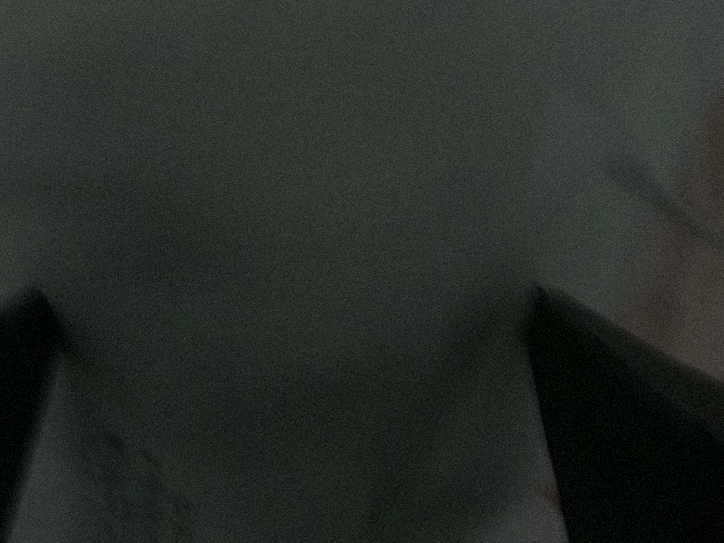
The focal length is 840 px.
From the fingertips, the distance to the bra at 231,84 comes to 44 millimeters.
